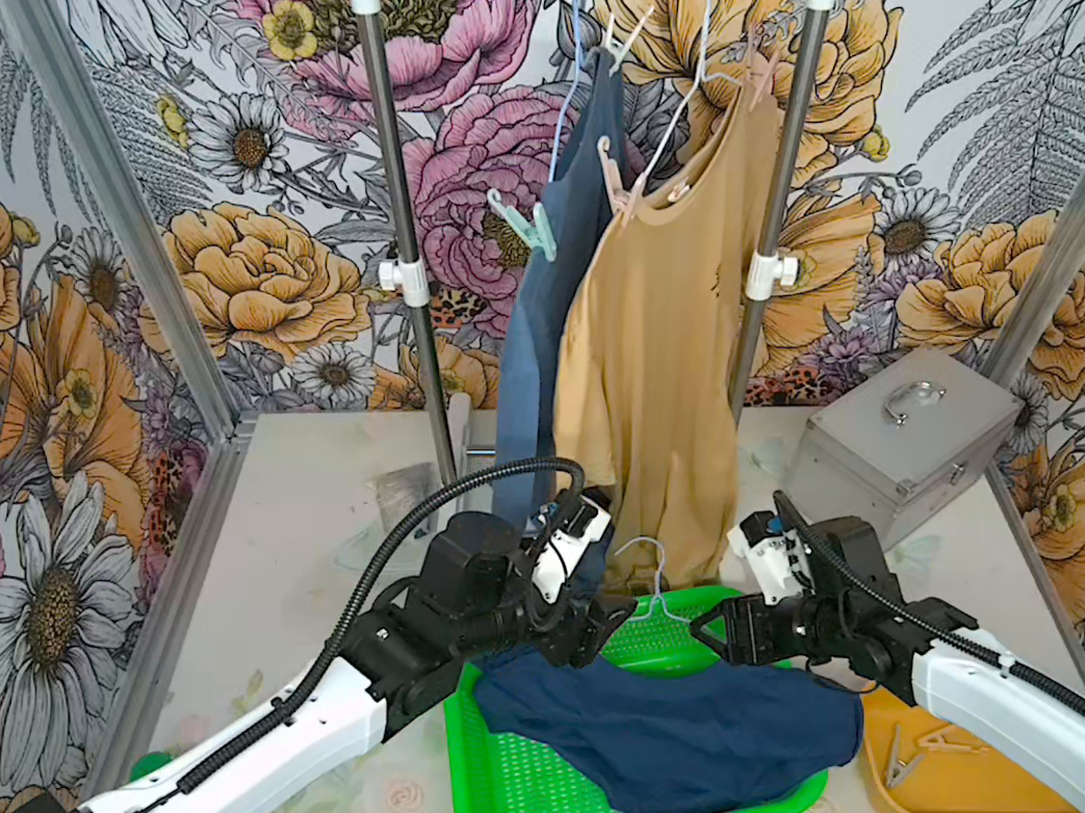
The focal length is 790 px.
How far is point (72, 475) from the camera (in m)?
0.90
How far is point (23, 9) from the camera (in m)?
0.80
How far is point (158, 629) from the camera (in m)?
1.04
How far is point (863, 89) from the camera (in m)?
0.91
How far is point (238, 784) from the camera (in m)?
0.47
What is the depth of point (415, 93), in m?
0.90
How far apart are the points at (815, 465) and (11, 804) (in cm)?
98.5
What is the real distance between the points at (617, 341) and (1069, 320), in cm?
70.7
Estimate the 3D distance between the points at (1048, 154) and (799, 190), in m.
0.29
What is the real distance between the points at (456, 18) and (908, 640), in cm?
76.4
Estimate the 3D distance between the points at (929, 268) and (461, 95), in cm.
66.1
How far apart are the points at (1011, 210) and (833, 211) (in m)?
0.23
